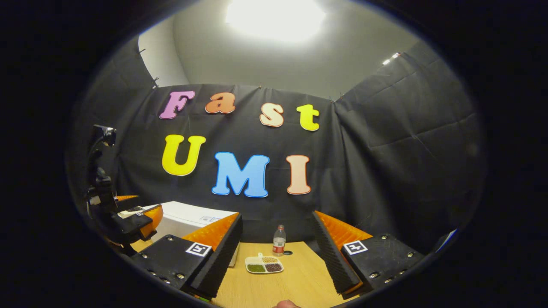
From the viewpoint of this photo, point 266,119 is 96.8 cm away.
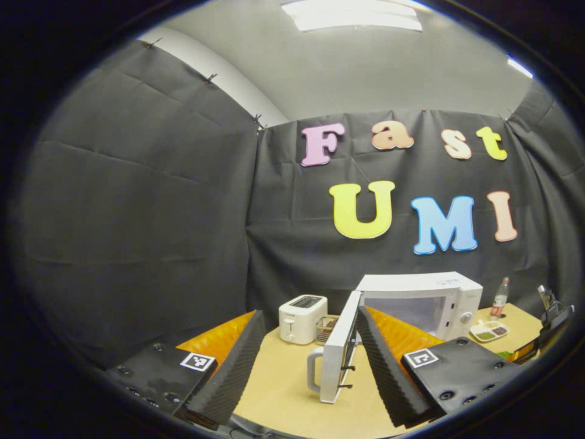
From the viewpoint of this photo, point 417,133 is 91.7 cm away.
